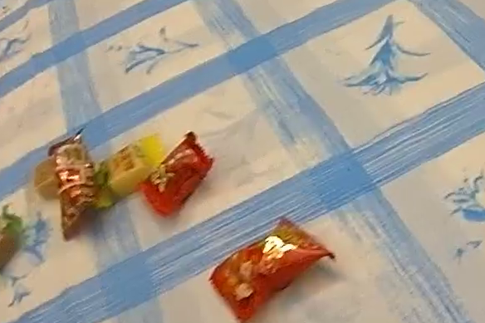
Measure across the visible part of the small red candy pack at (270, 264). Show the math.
Real size ≈ 4.5 cm
Opposite edges: (224, 299), (309, 235)
Size in the image = √((309 − 224)² + (299 − 235)²) = 106 px
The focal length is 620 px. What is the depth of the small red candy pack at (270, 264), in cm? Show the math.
Distance from the camera = focal length × real size / size in the image = 620 × 4.5 / 106 = 26.3 cm
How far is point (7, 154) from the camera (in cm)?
36.8
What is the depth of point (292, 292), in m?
0.257
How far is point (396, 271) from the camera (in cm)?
25.2
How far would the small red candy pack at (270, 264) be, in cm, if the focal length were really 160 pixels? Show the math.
Distance from the camera = focal length × real size / size in the image = 160 × 4.5 / 106 = 6.8 cm
